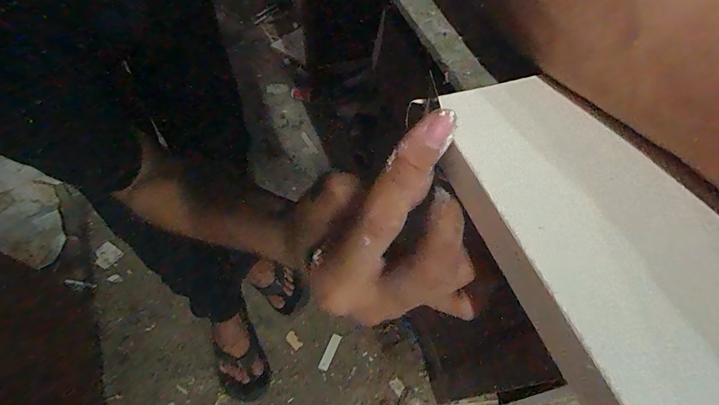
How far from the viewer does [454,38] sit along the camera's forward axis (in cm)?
19.7

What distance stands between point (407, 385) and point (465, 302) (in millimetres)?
736

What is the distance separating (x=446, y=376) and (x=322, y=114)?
0.75 m

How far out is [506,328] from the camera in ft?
2.83

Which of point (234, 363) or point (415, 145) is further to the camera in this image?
point (234, 363)

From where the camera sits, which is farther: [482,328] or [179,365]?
[482,328]

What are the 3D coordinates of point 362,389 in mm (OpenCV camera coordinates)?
(7, 426, 797)

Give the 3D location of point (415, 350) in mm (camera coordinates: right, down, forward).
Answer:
(134, 355, 841)

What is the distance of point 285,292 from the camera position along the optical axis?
2.859ft

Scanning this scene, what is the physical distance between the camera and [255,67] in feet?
0.90

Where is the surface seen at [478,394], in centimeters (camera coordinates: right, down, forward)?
(27.1, 43.9, 79.6)

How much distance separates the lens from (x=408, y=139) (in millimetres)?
127

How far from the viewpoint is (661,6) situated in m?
0.11

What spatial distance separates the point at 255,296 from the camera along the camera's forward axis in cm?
85.3

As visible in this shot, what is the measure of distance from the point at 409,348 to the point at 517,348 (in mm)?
262

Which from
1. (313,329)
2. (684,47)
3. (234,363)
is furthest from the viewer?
(313,329)

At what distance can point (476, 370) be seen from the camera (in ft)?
2.71

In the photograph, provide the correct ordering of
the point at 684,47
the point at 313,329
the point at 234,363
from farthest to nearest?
the point at 313,329 > the point at 234,363 > the point at 684,47

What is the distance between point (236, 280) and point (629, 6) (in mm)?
866

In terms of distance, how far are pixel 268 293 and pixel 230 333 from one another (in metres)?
0.12

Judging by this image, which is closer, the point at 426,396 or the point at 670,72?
the point at 670,72

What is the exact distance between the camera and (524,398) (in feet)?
2.56

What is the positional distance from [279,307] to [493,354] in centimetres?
53.2
